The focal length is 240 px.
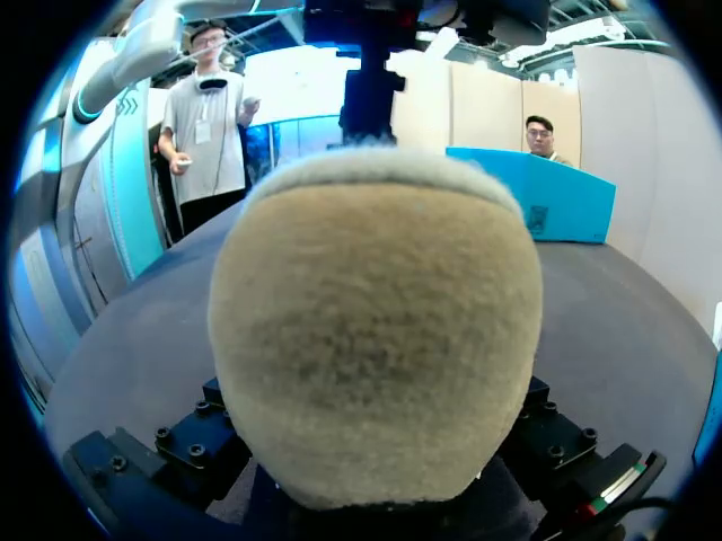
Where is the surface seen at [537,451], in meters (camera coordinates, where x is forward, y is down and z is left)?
(0.039, 0.046, -0.043)

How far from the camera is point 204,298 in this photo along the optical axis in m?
0.205

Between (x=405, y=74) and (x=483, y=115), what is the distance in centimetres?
84.4

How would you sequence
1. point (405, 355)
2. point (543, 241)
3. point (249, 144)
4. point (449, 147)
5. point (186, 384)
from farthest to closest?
point (249, 144) → point (449, 147) → point (543, 241) → point (186, 384) → point (405, 355)

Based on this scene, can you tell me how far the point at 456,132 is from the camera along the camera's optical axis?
1813 millimetres

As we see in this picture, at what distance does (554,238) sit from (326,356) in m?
0.446

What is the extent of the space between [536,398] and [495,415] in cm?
3.6

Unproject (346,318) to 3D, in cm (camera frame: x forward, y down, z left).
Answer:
(4.0, 0.7, 0.5)

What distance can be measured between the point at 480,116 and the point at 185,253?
8.006 ft

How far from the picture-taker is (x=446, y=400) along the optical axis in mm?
40

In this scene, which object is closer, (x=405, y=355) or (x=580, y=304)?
(x=405, y=355)

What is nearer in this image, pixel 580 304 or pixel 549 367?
pixel 549 367

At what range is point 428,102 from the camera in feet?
5.294

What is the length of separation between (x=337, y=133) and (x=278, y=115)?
20.05 inches

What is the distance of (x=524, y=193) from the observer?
0.969ft

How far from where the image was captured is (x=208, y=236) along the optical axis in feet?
1.262

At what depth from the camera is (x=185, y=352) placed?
139 mm

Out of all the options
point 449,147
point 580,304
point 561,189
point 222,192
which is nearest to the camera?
point 580,304

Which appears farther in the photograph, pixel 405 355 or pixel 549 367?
pixel 549 367

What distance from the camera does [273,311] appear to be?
40 millimetres

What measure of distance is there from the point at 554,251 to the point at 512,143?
2319 mm

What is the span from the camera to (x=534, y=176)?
27.7 cm

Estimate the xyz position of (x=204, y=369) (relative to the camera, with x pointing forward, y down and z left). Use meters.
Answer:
(0.129, 0.067, 0.124)
